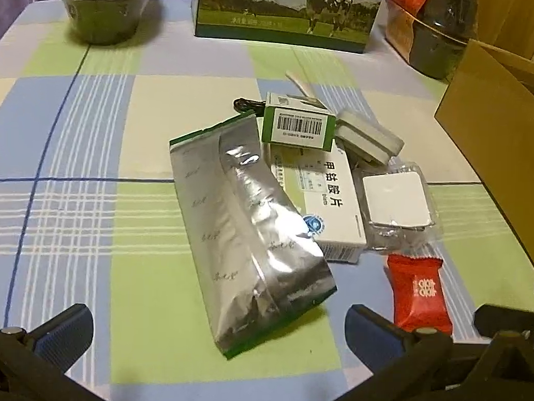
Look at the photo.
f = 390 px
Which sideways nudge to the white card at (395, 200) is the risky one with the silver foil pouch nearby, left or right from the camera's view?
left
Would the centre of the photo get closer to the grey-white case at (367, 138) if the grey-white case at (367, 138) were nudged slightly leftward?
yes
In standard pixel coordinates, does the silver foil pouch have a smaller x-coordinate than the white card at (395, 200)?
yes
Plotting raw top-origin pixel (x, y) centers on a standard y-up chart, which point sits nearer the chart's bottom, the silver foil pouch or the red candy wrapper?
the silver foil pouch
